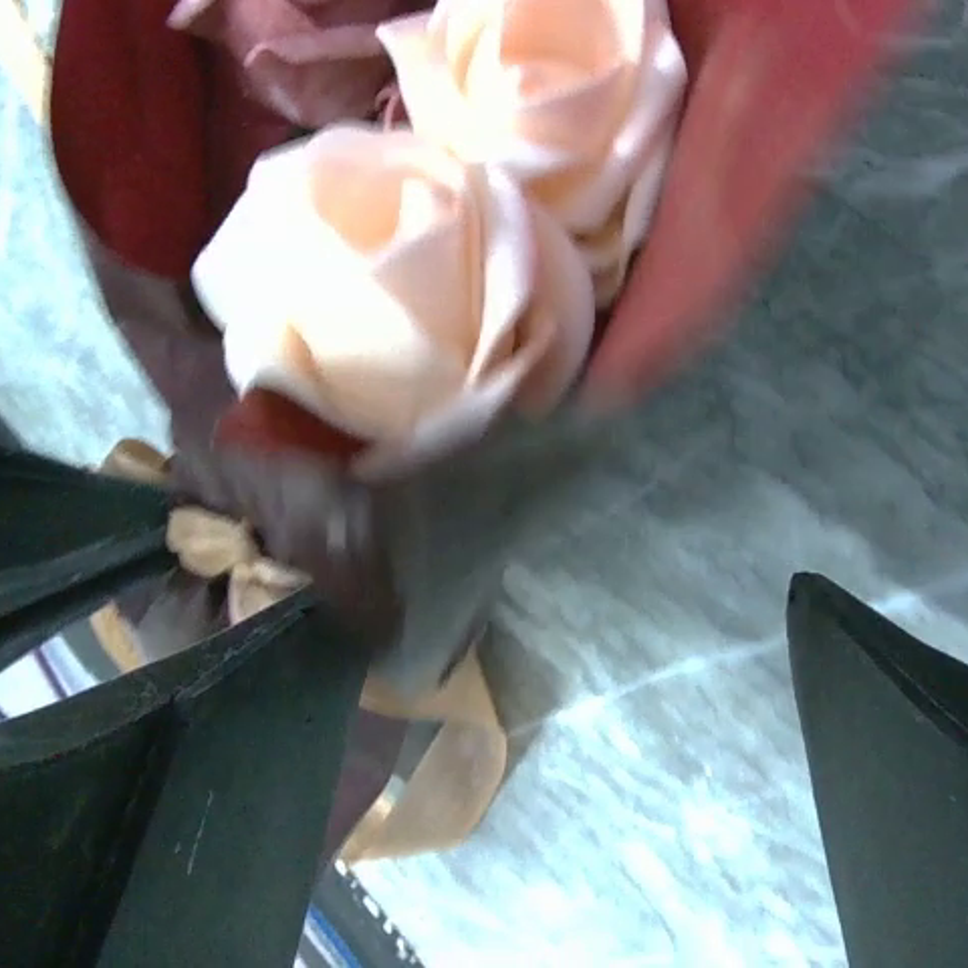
If you cropped rows off the top of the photo one at a time, which of the cream rose at pixel [394, 287] or the tan ribbon at pixel [424, 817] would disappear first? the cream rose
Suppose a laser rangefinder on the camera measures both. Which reflection returns sooner, the tan ribbon at pixel [424, 817] or the cream rose at pixel [394, 287]? the cream rose
In a depth map coloured red for near and blue for far, would the tan ribbon at pixel [424, 817] be bluer than the cream rose at pixel [394, 287]? yes
